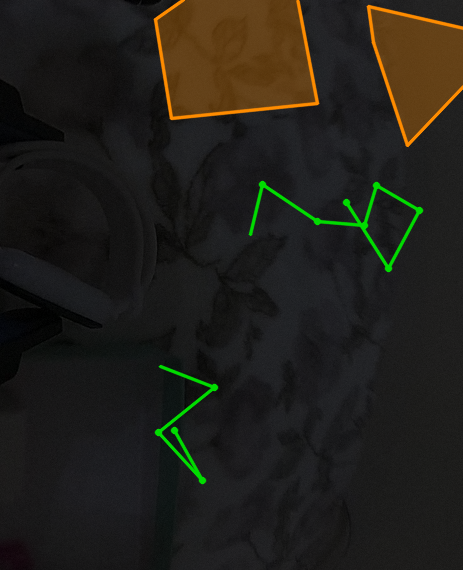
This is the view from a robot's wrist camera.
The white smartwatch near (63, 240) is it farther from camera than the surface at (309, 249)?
No.
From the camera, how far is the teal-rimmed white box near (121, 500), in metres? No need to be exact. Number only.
0.19
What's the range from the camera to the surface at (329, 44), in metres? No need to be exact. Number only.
0.29
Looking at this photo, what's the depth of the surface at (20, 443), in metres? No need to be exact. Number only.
0.12
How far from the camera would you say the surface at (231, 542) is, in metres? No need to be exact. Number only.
0.25
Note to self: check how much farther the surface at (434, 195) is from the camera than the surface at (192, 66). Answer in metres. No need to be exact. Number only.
0.15
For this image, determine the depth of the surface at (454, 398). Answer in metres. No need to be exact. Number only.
0.31
